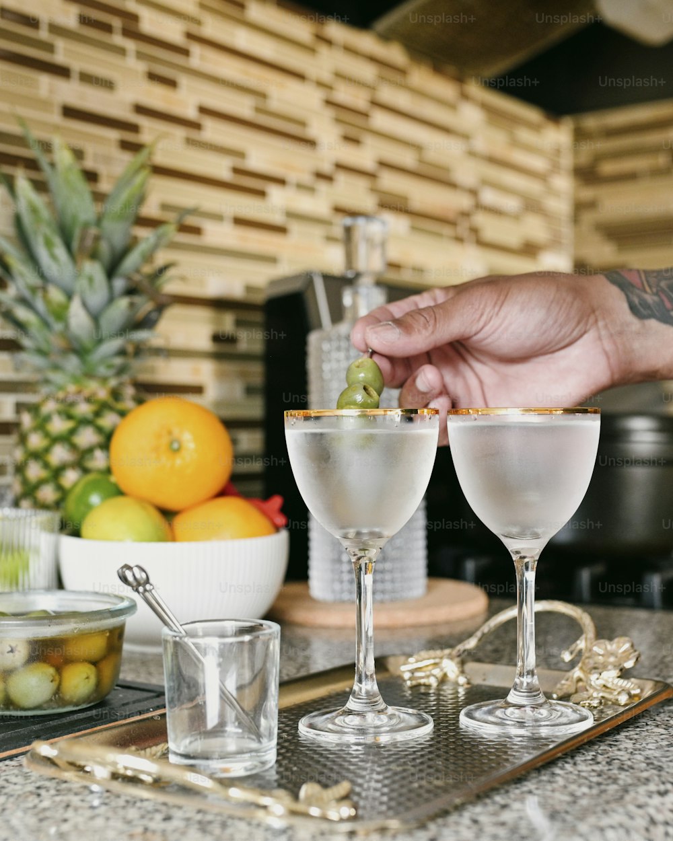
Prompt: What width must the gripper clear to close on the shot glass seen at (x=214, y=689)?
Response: about 4.6 cm

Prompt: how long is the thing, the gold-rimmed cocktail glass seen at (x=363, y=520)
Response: about 14.9 cm

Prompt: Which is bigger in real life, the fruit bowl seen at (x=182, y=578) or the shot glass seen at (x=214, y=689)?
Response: the fruit bowl

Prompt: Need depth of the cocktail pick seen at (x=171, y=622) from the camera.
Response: about 71.3 cm

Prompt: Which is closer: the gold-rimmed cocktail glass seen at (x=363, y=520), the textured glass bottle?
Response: the gold-rimmed cocktail glass

